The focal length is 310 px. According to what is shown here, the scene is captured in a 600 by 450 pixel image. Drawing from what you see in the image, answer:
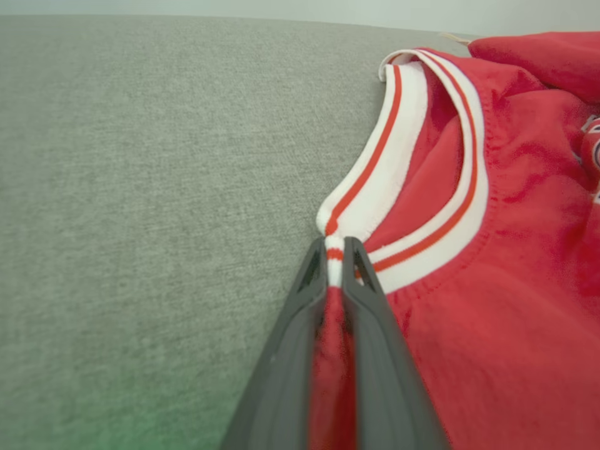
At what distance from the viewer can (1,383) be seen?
69 millimetres

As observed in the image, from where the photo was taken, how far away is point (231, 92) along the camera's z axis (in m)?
0.146

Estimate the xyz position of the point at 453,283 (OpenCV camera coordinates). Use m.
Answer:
(0.048, 0.018, 0.092)

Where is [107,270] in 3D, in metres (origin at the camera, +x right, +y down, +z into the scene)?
(-0.052, 0.012, 0.087)

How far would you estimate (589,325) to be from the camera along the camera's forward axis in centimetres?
8.3

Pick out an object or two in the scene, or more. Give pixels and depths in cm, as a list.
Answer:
- garment (524, 249): 10.2 cm

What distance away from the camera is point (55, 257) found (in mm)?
87

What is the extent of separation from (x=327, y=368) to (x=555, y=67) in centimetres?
18.4

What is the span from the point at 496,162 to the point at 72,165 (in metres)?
0.166

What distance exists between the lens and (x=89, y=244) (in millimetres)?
91

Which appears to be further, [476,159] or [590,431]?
[476,159]

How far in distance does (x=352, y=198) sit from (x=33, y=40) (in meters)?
0.191

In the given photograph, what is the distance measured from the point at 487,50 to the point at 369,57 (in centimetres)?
7.3

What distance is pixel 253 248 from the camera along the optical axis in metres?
0.096

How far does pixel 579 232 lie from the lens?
10.6 centimetres

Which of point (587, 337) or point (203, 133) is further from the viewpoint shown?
point (203, 133)

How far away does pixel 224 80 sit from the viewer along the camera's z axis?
0.153 metres

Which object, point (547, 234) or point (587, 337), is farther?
point (547, 234)
